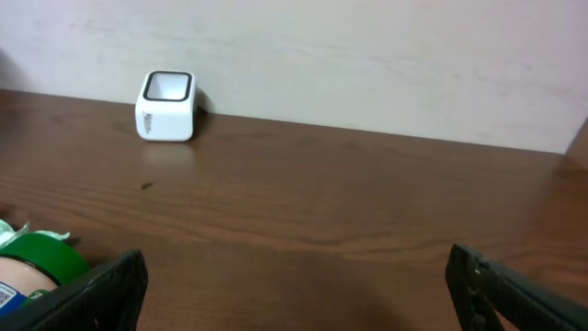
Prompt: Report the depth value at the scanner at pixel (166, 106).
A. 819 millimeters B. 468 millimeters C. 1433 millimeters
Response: B.

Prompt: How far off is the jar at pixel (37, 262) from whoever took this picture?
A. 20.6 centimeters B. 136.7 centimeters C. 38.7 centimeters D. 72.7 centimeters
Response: A.

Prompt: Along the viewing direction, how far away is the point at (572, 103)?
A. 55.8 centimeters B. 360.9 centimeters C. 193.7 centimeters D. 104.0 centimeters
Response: A.

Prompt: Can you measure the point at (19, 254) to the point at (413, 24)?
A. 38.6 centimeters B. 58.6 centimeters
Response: B.

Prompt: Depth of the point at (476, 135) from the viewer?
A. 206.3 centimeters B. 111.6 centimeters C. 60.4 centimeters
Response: C.

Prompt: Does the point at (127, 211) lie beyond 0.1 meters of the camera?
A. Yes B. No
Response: A.

